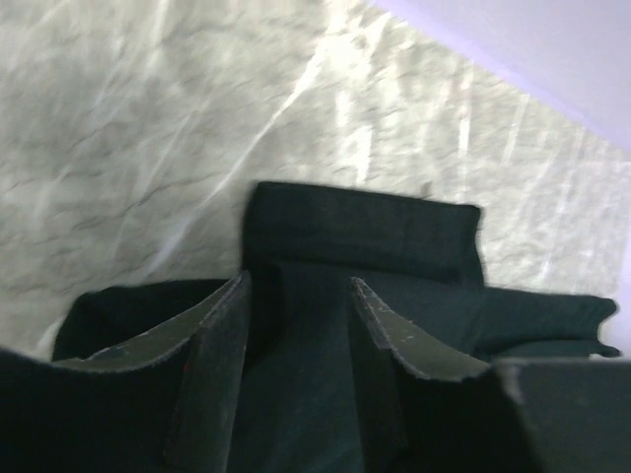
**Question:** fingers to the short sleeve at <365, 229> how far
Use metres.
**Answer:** Roughly 0.070 metres

